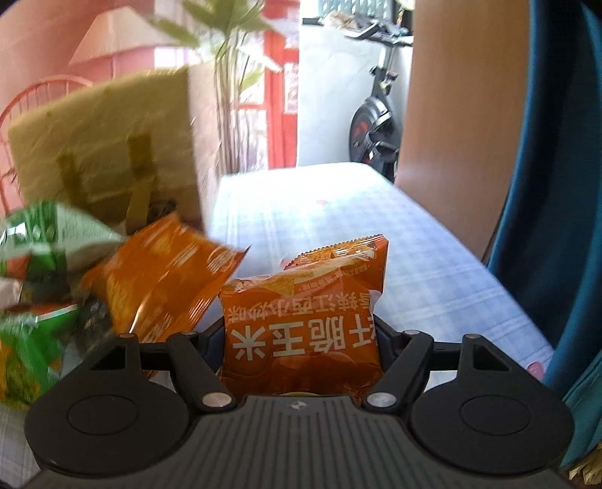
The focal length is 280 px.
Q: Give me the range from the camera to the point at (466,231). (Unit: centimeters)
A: About 38 cm
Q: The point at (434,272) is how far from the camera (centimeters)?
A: About 30 cm
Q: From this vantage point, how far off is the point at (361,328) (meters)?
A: About 0.10 m
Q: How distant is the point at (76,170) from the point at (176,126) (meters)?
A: About 0.14 m
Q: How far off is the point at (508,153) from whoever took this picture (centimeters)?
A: About 27 cm
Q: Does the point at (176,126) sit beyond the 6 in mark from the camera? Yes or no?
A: Yes
